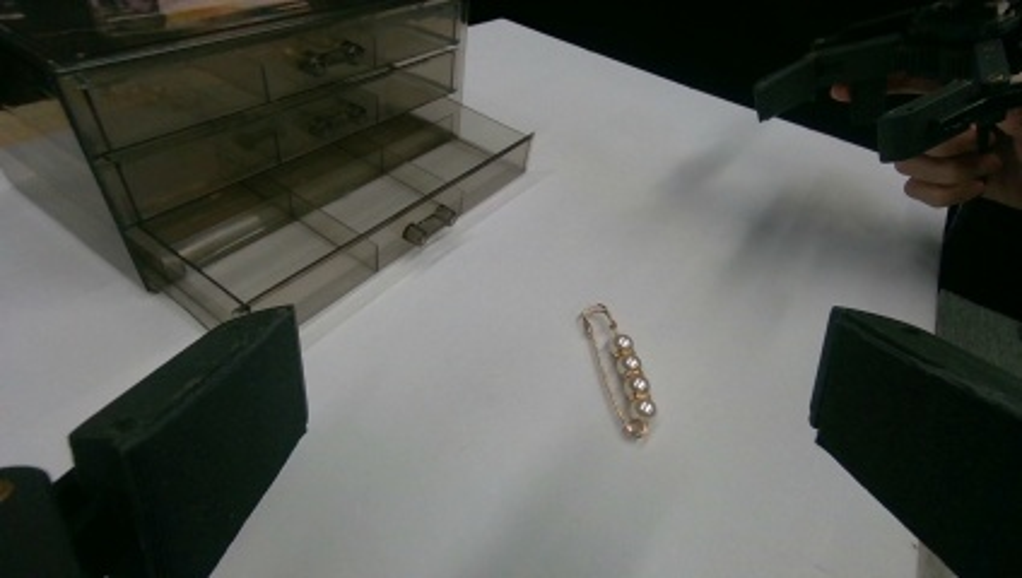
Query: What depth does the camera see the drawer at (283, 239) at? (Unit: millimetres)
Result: ~284 millimetres
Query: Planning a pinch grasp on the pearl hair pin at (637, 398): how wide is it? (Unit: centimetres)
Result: ~1.9 centimetres
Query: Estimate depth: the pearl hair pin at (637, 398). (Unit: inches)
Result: ~9.1 inches
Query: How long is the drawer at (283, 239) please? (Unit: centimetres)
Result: ~22.6 centimetres
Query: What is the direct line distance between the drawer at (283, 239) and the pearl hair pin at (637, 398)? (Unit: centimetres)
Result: ~20.2 centimetres
